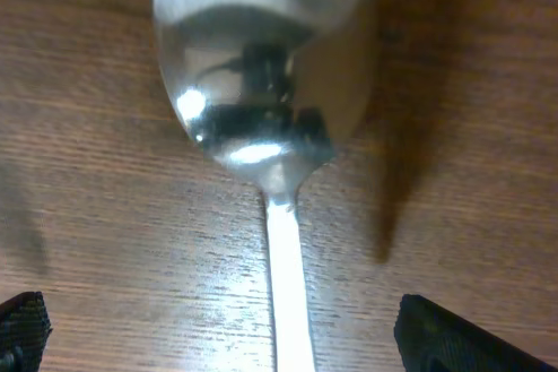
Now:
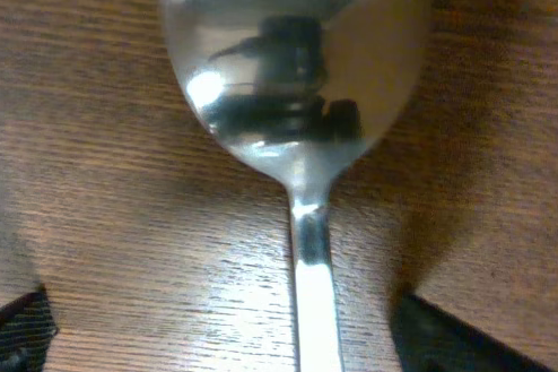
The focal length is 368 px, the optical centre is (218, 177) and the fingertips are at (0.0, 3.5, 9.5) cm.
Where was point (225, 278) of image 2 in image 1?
[211, 268]
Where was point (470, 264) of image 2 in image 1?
[421, 254]
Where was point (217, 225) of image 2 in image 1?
[203, 221]
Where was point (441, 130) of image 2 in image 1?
[394, 141]
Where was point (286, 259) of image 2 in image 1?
[263, 251]
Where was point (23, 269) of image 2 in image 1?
[29, 262]
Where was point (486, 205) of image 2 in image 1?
[433, 204]
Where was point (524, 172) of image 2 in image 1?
[464, 176]
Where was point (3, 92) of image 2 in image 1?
[16, 106]
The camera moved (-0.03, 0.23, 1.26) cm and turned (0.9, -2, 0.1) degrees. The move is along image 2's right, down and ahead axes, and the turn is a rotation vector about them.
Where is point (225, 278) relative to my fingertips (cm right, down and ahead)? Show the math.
Same point in image 1: (211, 268)
Lens distortion: small
With the camera's turn undone = (211, 268) rotated by (-0.9, 2, -0.1) degrees = (224, 274)
Parallax in y = 274 - 278 = -4 px, too small to triangulate
Depth by eye ≈ 9.4 cm
Right of the camera = (x - centre x) × depth / focal length = (225 - 218) × 9.4 / 368 = 0.2 cm
Down from the camera = (y - centre y) × depth / focal length = (278 - 177) × 9.4 / 368 = 2.6 cm
Offset = (right, down, depth) - fingertips = (0.2, 2.6, 9.4) - (0.0, 3.5, 9.5) = (0.2, -0.9, -0.1) cm
Would closing now pinch that exact spot? yes
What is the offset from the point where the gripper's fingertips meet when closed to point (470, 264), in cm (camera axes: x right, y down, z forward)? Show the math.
Same point in image 1: (421, 254)
Lens distortion: small
With the camera's turn undone = (421, 254) rotated by (-0.9, 2, -0.1) degrees = (439, 261)
Parallax in x = 439 - 470 = -31 px
Pixels from centre = 439 - 218 = 221 px
Depth = (focal length × move right - pixels from centre × move ahead) / parallax = (368 × (-0.03) - 221 × 1.26) / (-31) = (-11.04 - 278.46) / (-31) = -289.5 / (-31) = 9.3 cm
Right of the camera = (x - centre x) × depth / focal length = (470 - 218) × 9.3 / 368 = 6.4 cm
Down from the camera = (y - centre y) × depth / focal length = (264 - 177) × 9.3 / 368 = 2.2 cm
Offset = (right, down, depth) - fingertips = (6.4, 2.2, 9.3) - (0.0, 3.5, 9.5) = (6.4, -1.3, -0.2) cm
Would closing now pinch that exact spot? no
